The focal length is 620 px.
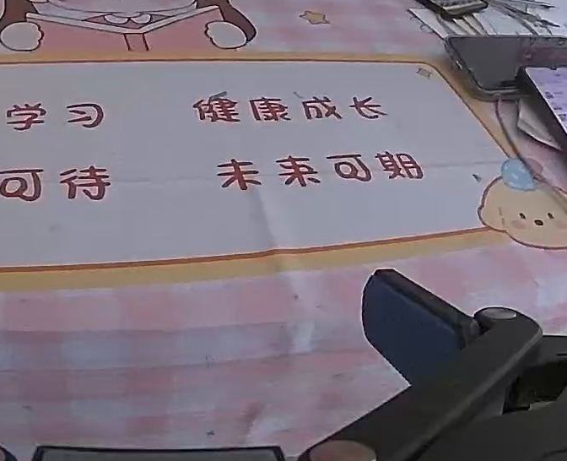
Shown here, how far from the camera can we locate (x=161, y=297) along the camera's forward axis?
0.979 feet

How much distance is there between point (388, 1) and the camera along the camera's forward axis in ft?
1.998

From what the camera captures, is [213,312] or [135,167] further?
[135,167]

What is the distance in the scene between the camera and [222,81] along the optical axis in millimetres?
439

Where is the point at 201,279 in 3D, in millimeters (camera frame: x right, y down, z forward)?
(-40, 25, 311)

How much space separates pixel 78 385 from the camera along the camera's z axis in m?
0.255

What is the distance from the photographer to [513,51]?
1.720 feet

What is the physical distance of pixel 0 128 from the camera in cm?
35.5

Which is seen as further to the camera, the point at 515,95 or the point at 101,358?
the point at 515,95

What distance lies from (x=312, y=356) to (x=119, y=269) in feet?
0.338

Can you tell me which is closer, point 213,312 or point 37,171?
point 213,312

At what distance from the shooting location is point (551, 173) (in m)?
0.443

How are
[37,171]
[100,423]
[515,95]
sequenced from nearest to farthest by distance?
[100,423] → [37,171] → [515,95]

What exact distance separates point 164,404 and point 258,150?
184mm

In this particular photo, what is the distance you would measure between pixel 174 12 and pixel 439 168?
25.7cm

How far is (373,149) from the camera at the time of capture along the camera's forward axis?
419 mm

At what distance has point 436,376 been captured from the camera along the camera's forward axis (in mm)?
80

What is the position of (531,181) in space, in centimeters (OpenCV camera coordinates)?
(18.1, -2.8, 43.1)

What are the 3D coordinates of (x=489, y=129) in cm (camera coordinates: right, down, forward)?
(16.2, -7.2, 46.7)

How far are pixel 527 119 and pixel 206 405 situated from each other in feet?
1.154

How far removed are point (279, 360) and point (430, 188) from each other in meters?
0.171

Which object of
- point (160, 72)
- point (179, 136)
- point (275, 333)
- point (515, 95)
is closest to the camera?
point (275, 333)

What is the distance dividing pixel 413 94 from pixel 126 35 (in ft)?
0.757
